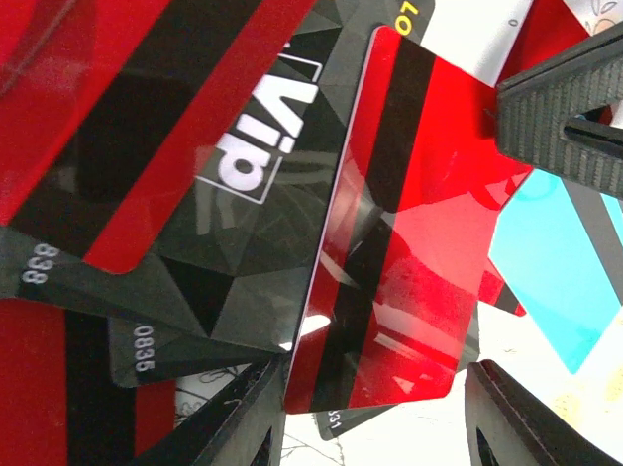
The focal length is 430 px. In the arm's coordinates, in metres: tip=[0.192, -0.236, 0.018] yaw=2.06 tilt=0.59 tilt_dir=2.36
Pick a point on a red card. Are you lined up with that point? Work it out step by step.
Red card: at (78, 153)
Going straight down, the gripper lands at: (353, 360)
Offset right in the picture ≈ -0.048 m
Offset up in the picture ≈ 0.053 m
Picture right, in the arm's axes = (cos(yaw), sin(yaw)) = (cos(2.06), sin(2.06)) = (-0.470, 0.883)
Picture up, in the arm's axes = (-sin(yaw), cos(yaw)) = (-0.883, -0.470)
Move = offset right * picture right + offset up * picture up = -0.048 * (-0.470, 0.883) + 0.053 * (-0.883, -0.470) = (-0.024, -0.067) m
Target = tip + move = (0.192, -0.236) + (-0.024, -0.067) = (0.168, -0.303) m
Length of the move = sqrt((-0.024)^2 + (-0.067)^2) = 0.071 m
Lined up (within 0.02 m)? 0.071 >= 0.02, so no
